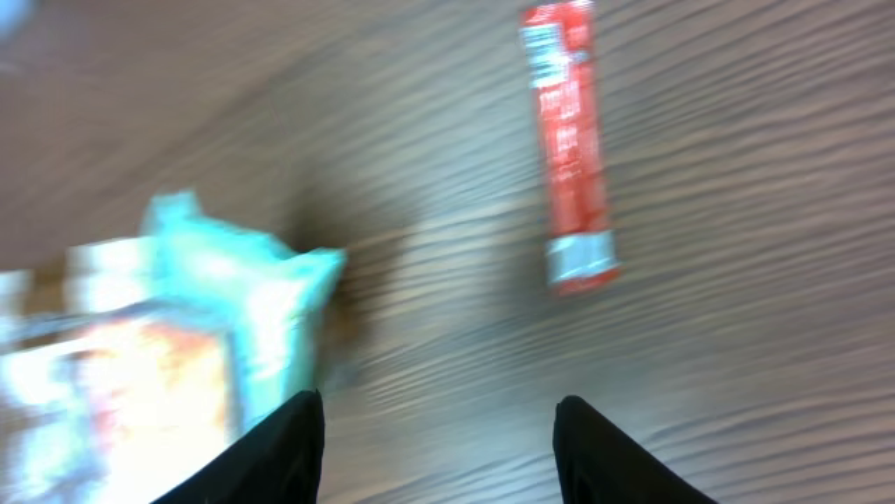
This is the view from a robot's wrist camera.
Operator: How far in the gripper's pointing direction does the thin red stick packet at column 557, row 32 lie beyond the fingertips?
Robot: Looks like 19.9 cm.
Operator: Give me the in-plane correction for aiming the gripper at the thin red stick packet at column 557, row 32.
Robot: Slide 6.0 cm to the right and 7.6 cm up.
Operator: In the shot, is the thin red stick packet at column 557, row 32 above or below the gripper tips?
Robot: The thin red stick packet at column 557, row 32 appears above the gripper tips in the shot.
